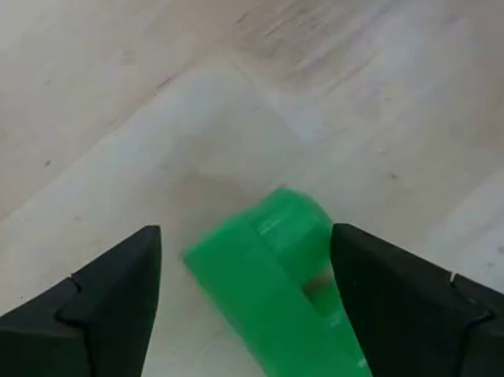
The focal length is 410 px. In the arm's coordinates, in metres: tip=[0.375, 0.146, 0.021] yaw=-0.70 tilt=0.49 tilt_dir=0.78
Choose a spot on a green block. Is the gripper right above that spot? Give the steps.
Green block: pixel (272, 288)
Going straight down, the gripper lands at: (240, 237)
Offset right in the image ~ 0.008 m
Offset up in the image ~ -0.014 m
Image right, in the arm's axes = (cos(yaw), sin(yaw)) = (cos(-0.70), sin(-0.70)) = (0.765, -0.644)
Image up, in the arm's axes = (-sin(yaw), cos(yaw)) = (0.644, 0.765)
Move = offset right * image right + offset up * image up = 0.008 * (0.765, -0.644) + (-0.014) * (0.644, 0.765) = (-0.003, -0.016) m
New position = tip + move = (0.375, 0.146) + (-0.003, -0.016) = (0.372, 0.130) m
Distance to move = sqrt((-0.003)**2 + (-0.016)**2) = 0.016 m
Lined up (within 0.02 m)? 0.016 < 0.02, so yes
